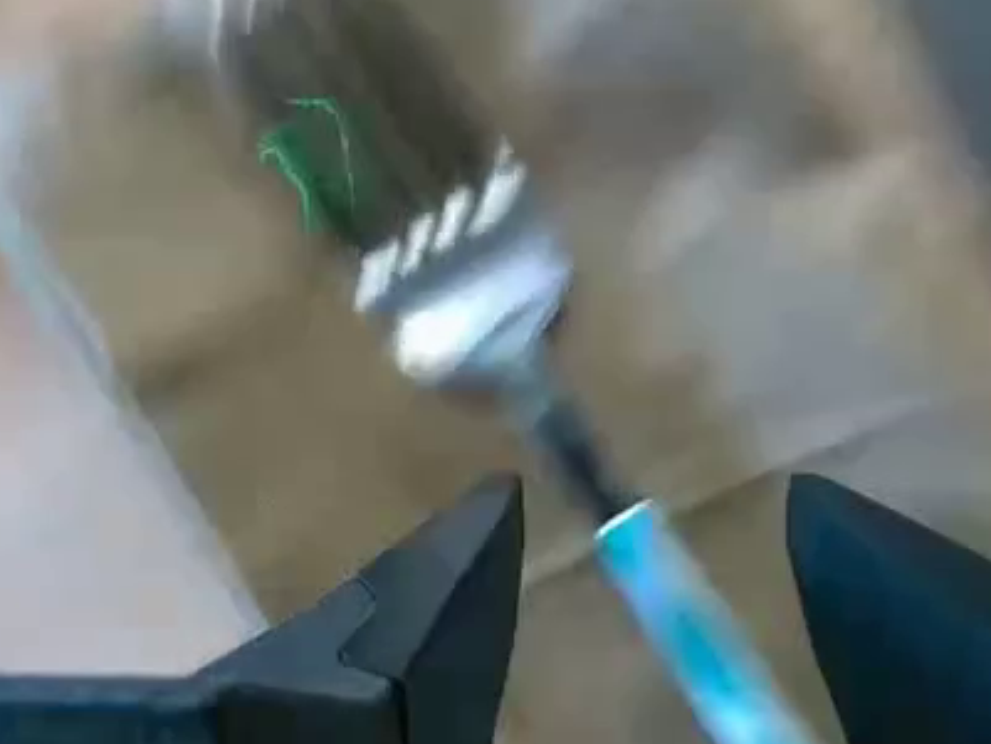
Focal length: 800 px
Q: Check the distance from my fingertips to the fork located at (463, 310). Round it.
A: 0.05 metres.
